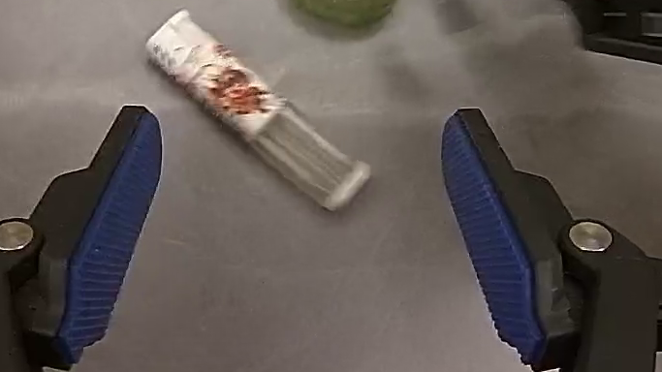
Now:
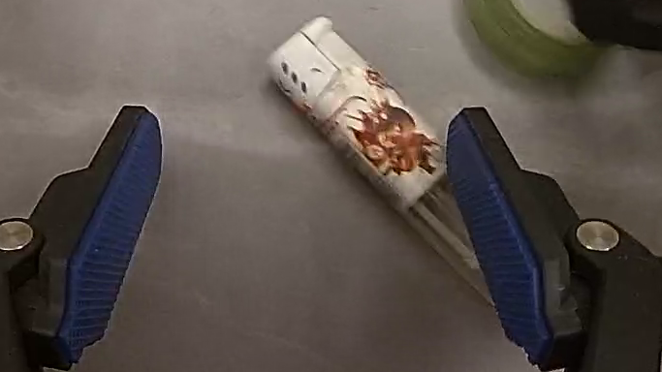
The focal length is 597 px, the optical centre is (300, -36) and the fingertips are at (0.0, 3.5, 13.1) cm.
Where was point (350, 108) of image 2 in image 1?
[204, 73]
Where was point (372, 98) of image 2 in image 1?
[219, 64]
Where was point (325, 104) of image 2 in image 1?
[186, 71]
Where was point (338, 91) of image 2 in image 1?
[195, 62]
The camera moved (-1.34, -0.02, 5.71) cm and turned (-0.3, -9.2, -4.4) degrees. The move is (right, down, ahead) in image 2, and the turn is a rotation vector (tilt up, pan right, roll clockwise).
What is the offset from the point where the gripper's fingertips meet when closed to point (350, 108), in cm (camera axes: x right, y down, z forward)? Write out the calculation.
Match in image 1: (204, 73)
Lens distortion: too large to triangulate
Depth ≈ 12.8 cm
Right of the camera = (x - centre x) * depth / focal length = (350 - 300) * 12.8 / 597 = 1.1 cm
Down from the camera = (y - centre y) * depth / focal length = (108 - (-36)) * 12.8 / 597 = 3.1 cm
From the fingertips = (right, down, depth) - fingertips = (1.1, 3.1, 12.8) - (0.0, 3.5, 13.1) = (1.1, -0.4, -0.3) cm
Between the fingers? yes
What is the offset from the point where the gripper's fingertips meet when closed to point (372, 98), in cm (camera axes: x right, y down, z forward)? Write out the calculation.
Match in image 1: (219, 64)
Lens distortion: small
With the camera's turn undone = (219, 64) rotated by (0.3, 9.2, 4.4) degrees = (308, 57)
Disparity in x = 308 - 372 = -64 px
Pixels from centre = 308 - 300 = 8 px
Depth = (focal length * move right - pixels from centre * move ahead) / disparity = (597 * (-1.34) - 8 * 5.71) / (-64) = (-799.98 - 45.68) / (-64) = -845.66 / (-64) = 13.2 cm
Right of the camera = (x - centre x) * depth / focal length = (372 - 300) * 13.2 / 597 = 1.6 cm
Down from the camera = (y - centre y) * depth / focal length = (98 - (-36)) * 13.2 / 597 = 3.0 cm
From the fingertips = (right, down, depth) - fingertips = (1.6, 3.0, 13.2) - (0.0, 3.5, 13.1) = (1.6, -0.5, 0.1) cm
Between the fingers? yes
